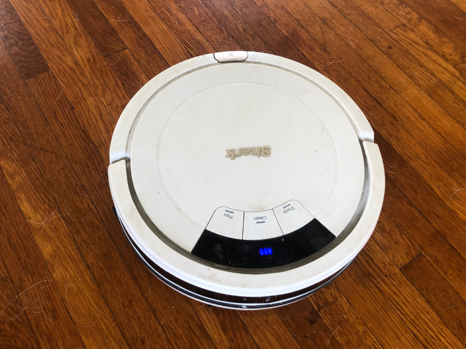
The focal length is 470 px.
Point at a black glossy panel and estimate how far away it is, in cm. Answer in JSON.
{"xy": [253, 247], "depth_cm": 50.7}
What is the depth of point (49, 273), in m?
0.554
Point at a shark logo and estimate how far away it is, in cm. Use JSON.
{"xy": [249, 152], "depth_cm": 55.3}
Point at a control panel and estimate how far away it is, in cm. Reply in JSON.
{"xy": [259, 221], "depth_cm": 51.8}
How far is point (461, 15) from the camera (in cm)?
73.2
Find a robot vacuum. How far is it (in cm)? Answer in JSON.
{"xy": [246, 179], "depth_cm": 53.9}
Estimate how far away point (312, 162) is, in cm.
55.0
